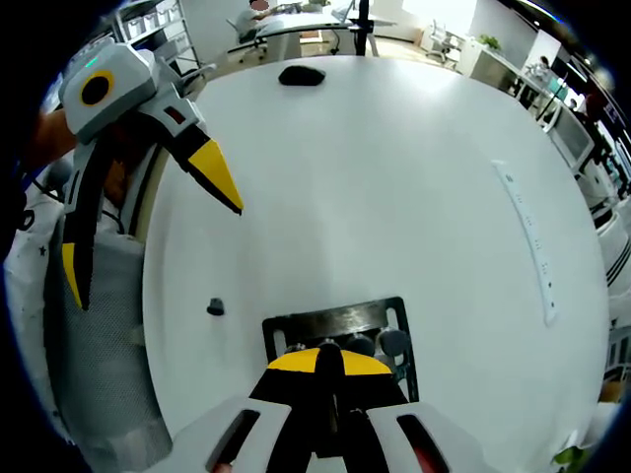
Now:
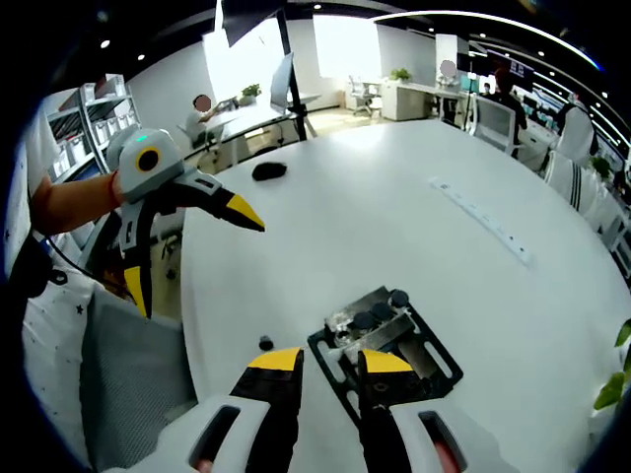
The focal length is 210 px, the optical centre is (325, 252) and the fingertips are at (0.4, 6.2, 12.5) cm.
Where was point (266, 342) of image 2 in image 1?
[218, 309]
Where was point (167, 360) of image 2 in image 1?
[124, 283]
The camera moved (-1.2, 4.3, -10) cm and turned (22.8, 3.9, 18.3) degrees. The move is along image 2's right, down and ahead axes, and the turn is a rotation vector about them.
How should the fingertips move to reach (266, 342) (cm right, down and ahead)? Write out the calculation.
In image 1: (218, 309)
Lens distortion: large, but it has little effect on this depth
Corrected for the turn = (218, 309) rotated by (-22.8, -3.9, -18.3) degrees = (214, 468)
Disparity in y = 468 − 342 = 126 px
Pixels from centre = 468 − 252 = 216 px
Depth = (focal length × move down − pixels from centre × move ahead) ÷ disparity = (210 × 4.3 − 216 × (-10)) ÷ 126 = (903 − (-2160)) ÷ 126 = 3063 ÷ 126 = 24.3 cm
Right of the camera ≈ -7.5 cm
Down from the camera ≈ 11.5 cm
Offset = (right, down, depth) − fingertips = (-7.5, 11.5, 24.3) − (0.4, 6.2, 12.5) = (-7.9, 5.3, 11.8) cm
Would the fingertips close on that exact spot? no
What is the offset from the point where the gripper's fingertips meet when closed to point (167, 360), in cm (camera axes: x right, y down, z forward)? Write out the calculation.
In image 1: (124, 283)
Lens distortion: too large to triangulate
Estimated depth ≈ 21.1 cm
Right of the camera ≈ -23.2 cm
Down from the camera ≈ 15.7 cm
Offset = (right, down, depth) − fingertips = (-23.2, 15.7, 21.1) − (0.4, 6.2, 12.5) = (-23.6, 9.5, 8.6) cm
Would the fingertips close on that exact spot? no
